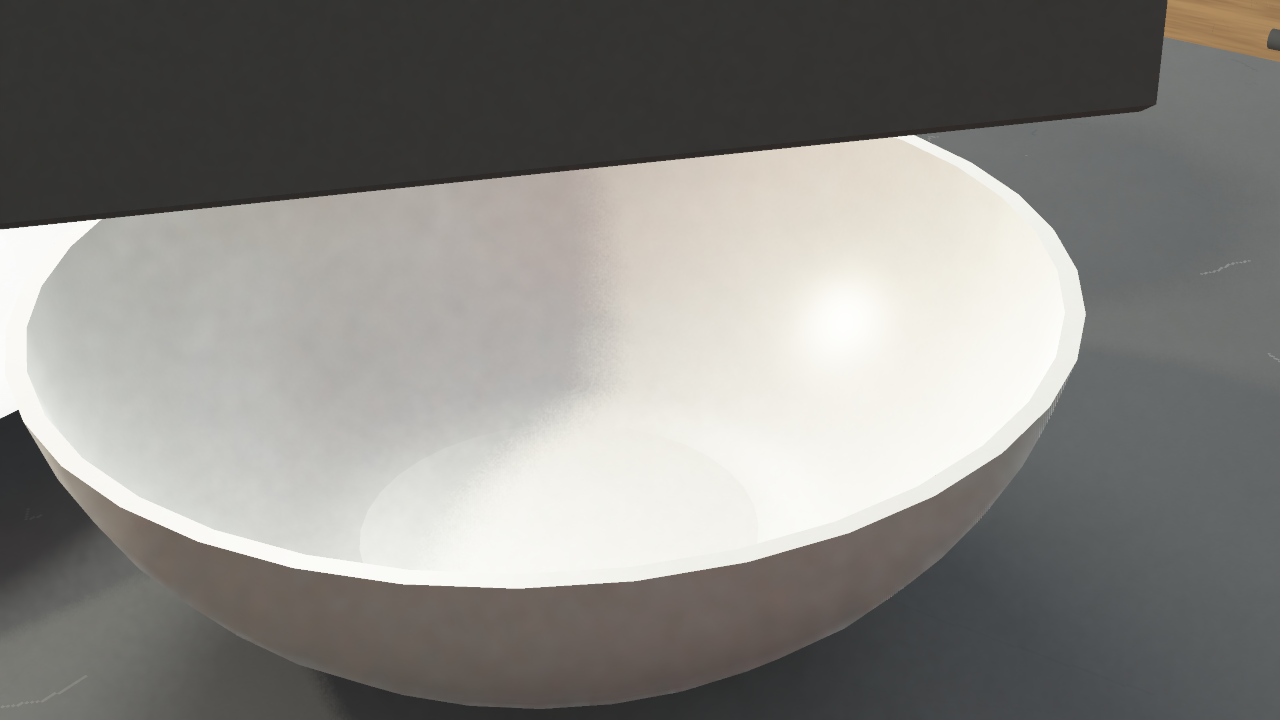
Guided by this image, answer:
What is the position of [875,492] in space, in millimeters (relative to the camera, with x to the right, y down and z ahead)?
(38, 21, 338)

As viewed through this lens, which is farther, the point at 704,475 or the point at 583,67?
the point at 704,475

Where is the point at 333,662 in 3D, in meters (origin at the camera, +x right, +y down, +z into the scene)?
(-0.040, 0.039, 0.273)

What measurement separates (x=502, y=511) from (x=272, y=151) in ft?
0.582

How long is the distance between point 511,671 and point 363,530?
0.275 ft

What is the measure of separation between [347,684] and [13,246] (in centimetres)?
16.7

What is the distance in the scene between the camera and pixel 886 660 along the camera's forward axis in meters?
0.317

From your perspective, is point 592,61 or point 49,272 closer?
point 592,61

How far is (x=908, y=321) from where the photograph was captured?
1.170 feet

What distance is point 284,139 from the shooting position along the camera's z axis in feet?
0.572

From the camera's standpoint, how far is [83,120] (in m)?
0.170

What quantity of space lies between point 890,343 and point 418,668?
0.123 metres

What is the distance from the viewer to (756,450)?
1.181ft

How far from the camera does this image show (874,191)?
14.48 inches

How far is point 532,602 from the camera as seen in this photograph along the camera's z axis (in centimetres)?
25.2

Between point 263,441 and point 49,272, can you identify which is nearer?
point 49,272

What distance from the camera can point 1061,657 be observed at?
0.316 meters

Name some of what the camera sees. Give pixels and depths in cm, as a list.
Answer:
- bowl (554, 409): 37.4 cm
